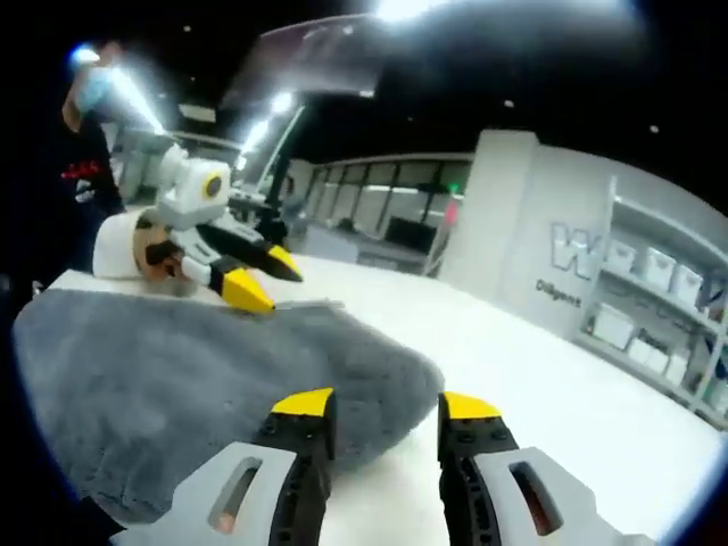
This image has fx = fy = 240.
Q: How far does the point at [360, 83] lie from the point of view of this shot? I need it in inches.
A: About 16.3 inches from the camera.
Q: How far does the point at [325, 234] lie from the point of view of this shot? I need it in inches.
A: About 91.1 inches from the camera.
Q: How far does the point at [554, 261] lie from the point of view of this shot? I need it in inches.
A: About 76.7 inches from the camera.
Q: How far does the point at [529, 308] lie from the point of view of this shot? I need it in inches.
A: About 83.0 inches from the camera.
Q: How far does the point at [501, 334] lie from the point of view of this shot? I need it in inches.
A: About 19.4 inches from the camera.
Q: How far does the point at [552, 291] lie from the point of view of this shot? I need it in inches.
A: About 76.9 inches from the camera.
